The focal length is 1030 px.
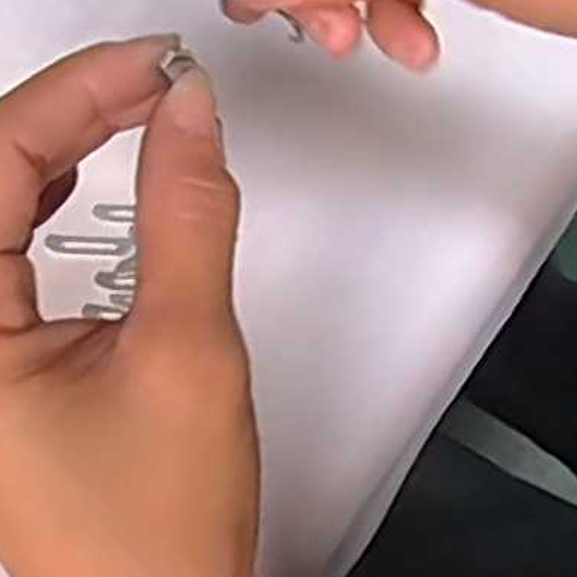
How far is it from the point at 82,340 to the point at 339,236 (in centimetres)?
20.6

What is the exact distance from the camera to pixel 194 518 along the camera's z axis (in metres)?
0.186

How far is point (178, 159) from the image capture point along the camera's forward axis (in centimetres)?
19.4

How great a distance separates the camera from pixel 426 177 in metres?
0.391

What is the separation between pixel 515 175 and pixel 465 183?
19 millimetres

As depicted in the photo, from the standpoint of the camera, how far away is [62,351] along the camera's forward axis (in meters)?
0.183

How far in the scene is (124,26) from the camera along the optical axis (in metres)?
0.394

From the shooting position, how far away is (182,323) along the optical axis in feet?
0.611

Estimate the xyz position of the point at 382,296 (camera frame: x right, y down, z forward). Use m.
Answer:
(0.035, 0.003, 0.389)

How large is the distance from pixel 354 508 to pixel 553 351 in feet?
1.617

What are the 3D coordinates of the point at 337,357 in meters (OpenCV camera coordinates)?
(0.017, 0.025, 0.380)

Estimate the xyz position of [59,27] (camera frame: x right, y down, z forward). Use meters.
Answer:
(-0.090, -0.102, 0.393)

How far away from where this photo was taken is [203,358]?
0.186 m

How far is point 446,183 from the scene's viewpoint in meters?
0.393

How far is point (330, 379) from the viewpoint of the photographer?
0.378m
